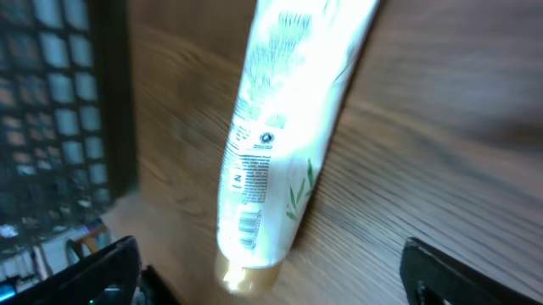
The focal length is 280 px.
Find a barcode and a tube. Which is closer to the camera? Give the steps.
Barcode: at (249, 217), depth ≈ 16.2 cm
Tube: at (308, 32), depth ≈ 13.1 cm
Comparison: 13.1 < 16.2
Closer: tube
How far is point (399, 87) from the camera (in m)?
0.14
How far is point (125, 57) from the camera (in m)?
0.32
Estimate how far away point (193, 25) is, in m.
0.23
